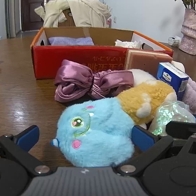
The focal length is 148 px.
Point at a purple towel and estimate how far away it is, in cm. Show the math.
Position in the image: (70, 40)
Edge pixels: (48, 41), (92, 41)
Apparent span = 92 - 48 = 44 px
Physical span ≈ 13.9 cm
Distance = focal length · physical span / apparent span = 148 · 13.9 / 44 = 46.8 cm
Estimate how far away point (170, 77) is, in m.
0.203
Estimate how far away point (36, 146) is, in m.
0.162
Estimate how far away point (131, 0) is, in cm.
129.2
